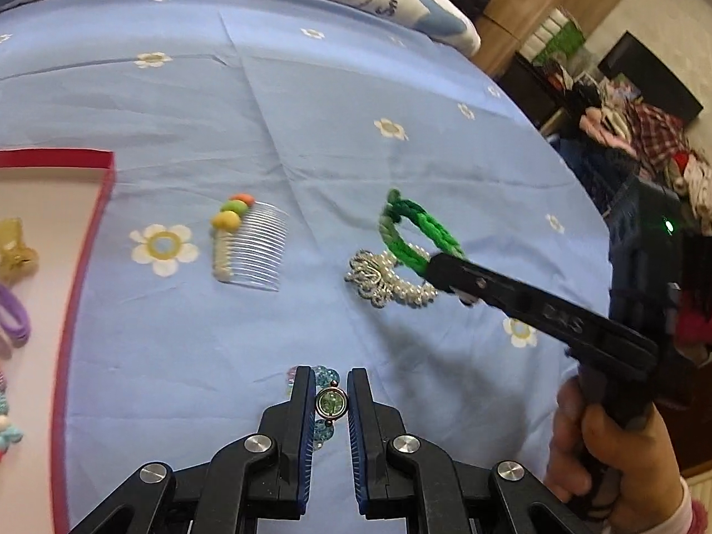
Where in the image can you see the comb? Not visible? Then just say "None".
(x=248, y=248)
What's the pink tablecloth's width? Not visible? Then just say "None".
None
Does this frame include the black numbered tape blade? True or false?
False.
